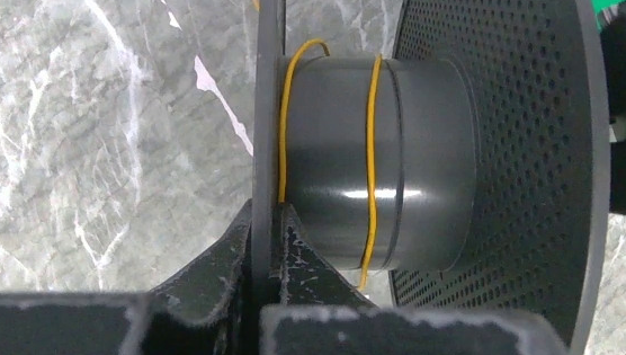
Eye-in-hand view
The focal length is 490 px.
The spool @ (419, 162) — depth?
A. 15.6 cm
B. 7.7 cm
A. 15.6 cm
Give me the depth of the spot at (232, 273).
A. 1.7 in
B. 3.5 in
B. 3.5 in
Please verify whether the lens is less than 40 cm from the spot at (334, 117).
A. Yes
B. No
A. Yes
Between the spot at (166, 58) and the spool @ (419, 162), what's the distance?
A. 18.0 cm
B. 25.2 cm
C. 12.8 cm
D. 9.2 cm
A. 18.0 cm
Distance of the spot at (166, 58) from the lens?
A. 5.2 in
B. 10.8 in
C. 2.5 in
B. 10.8 in
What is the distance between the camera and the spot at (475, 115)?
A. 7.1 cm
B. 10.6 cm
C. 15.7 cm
C. 15.7 cm
